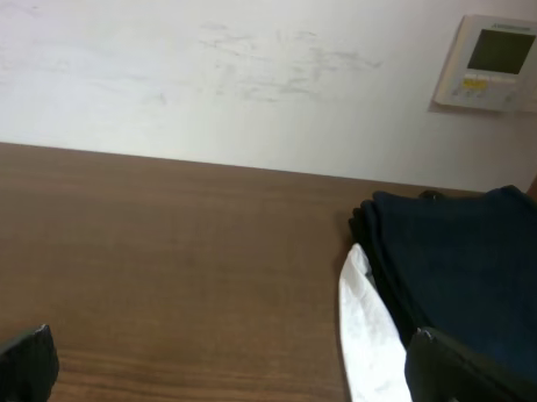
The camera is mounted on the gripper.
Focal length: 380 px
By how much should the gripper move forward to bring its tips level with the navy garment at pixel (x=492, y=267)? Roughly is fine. 262 mm.
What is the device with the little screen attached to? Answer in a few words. The white wall
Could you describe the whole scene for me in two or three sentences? A brown wood-grain surface meets a scuffed white wall, with dark navy and white cloth gathered on the right side. A pale control panel with a small dark screen is mounted on the wall at the upper right. Dark gripper tips show at the lower edges of the view.
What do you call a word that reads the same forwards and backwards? A word that reads the same in both directions is called a palindrome.
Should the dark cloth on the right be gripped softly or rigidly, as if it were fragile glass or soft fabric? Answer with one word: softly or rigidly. Softly
